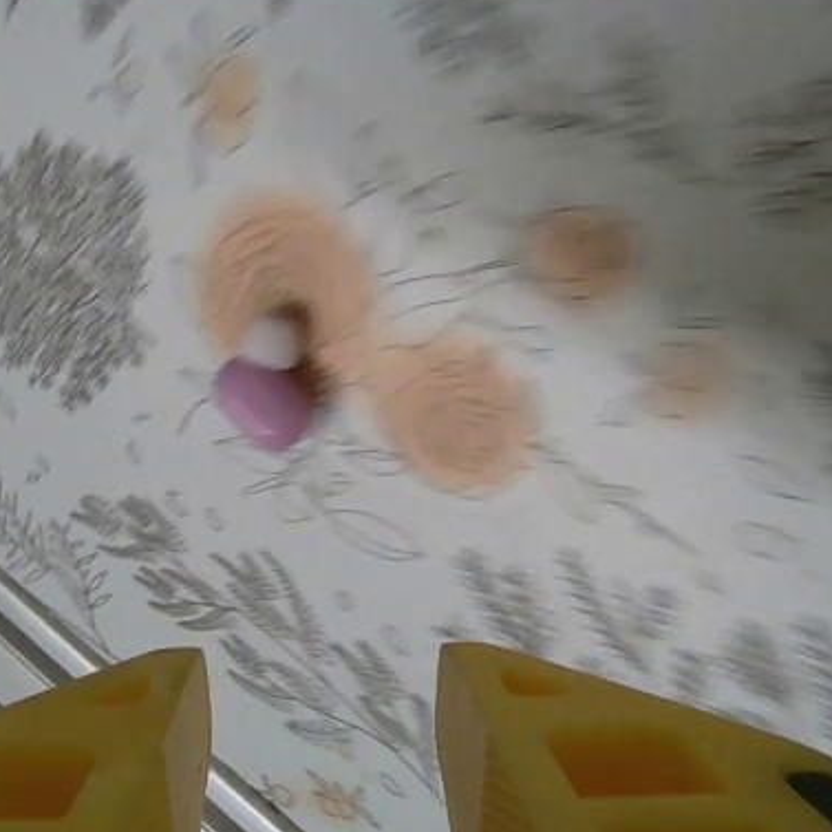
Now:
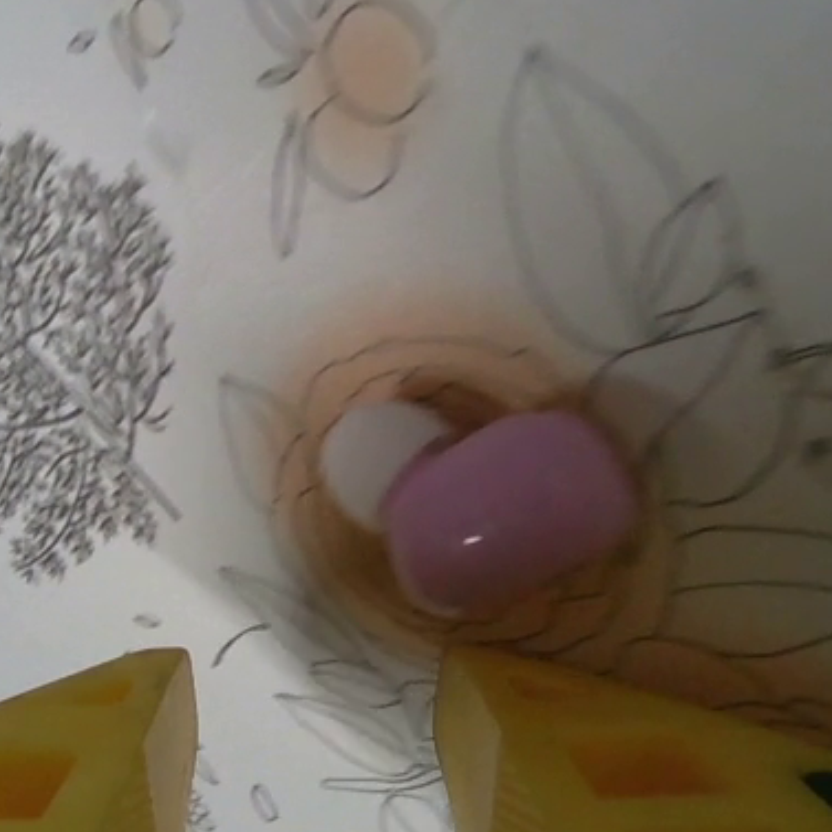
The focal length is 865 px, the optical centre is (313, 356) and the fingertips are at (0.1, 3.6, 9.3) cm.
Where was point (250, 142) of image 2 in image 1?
[179, 132]
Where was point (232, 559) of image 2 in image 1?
[186, 363]
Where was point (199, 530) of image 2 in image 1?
[166, 350]
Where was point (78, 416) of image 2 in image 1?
[97, 297]
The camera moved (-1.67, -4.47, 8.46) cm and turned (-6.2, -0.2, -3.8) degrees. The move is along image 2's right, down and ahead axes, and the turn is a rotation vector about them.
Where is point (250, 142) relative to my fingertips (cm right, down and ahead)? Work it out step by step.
Same point in image 1: (179, 132)
Lens distortion: small
Corrected for the turn = (179, 132) rotated by (6.2, 0.2, 3.8) degrees = (196, 20)
Parallax in y = 20 - 142 = -122 px
Pixels from centre = 20 - 356 = -336 px
Depth = (focal length × move down - pixels from centre × move ahead) / parallax = (865 × (-4.47) - (-336) × 8.46) / (-122) = (-3866.55 - (-2842.56)) / (-122) = -1023.99 / (-122) = 8.4 cm
Right of the camera = (x - centre x) × depth / focal length = (250 - 313) × 8.4 / 865 = -0.6 cm
Down from the camera = (y - centre y) × depth / focal length = (142 - 356) × 8.4 / 865 = -2.1 cm
From the fingertips = (right, down, depth) - fingertips = (-0.6, -2.1, 8.4) - (0.1, 3.6, 9.3) = (-0.7, -5.7, -0.9) cm
Between the fingers? no
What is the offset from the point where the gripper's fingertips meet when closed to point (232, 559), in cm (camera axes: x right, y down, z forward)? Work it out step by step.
Same point in image 1: (186, 363)
Lens distortion: small
Corrected for the turn = (186, 363) rotated by (6.2, 0.2, 3.8) degrees = (191, 261)
Parallax in y = 261 - 559 = -298 px
Pixels from centre = 261 - 356 = -95 px
Depth = (focal length × move down - pixels from centre × move ahead) / parallax = (865 × (-4.47) - (-95) × 8.46) / (-298) = (-3866.55 - (-803.7)) / (-298) = -3062.85 / (-298) = 10.3 cm
Right of the camera = (x - centre x) × depth / focal length = (232 - 313) × 10.3 / 865 = -1.0 cm
Down from the camera = (y - centre y) × depth / focal length = (559 - 356) × 10.3 / 865 = 2.4 cm
From the fingertips = (right, down, depth) - fingertips = (-1.0, 2.4, 10.3) - (0.1, 3.6, 9.3) = (-1.1, -1.2, 1.0) cm
Between the fingers? maybe
